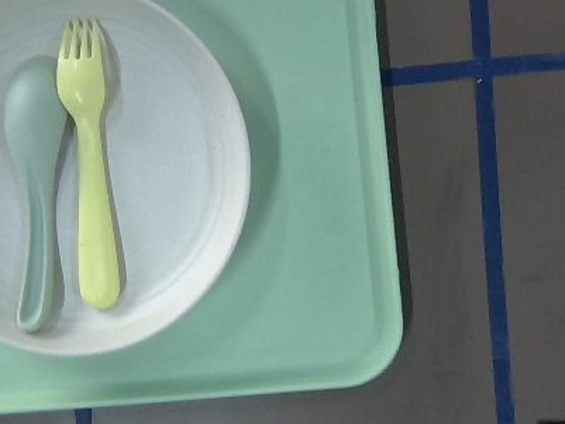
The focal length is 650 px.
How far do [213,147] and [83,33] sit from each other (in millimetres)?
95

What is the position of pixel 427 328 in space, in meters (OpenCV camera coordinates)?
(0.082, 0.066, 0.367)

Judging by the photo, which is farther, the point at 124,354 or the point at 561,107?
the point at 124,354

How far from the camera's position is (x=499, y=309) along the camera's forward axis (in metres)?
0.363

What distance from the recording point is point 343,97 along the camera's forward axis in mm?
363

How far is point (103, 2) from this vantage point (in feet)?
1.172

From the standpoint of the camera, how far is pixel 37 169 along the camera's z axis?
1.209 feet

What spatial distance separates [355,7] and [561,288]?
193 mm

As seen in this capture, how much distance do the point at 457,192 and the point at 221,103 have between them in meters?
0.139

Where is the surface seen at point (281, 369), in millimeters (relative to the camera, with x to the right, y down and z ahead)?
(-1, 90, 373)

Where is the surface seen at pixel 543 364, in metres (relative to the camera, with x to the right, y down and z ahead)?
(0.147, 0.086, 0.363)

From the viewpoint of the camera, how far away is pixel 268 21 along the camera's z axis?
364 millimetres

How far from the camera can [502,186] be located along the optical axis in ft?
1.180

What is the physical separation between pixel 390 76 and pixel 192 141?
0.117m

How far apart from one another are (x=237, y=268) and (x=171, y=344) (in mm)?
59

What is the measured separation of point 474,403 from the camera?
368 millimetres

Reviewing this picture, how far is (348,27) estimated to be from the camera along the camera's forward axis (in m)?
0.360

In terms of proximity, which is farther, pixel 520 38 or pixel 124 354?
pixel 124 354

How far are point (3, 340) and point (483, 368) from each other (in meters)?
0.269

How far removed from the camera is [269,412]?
37.8cm
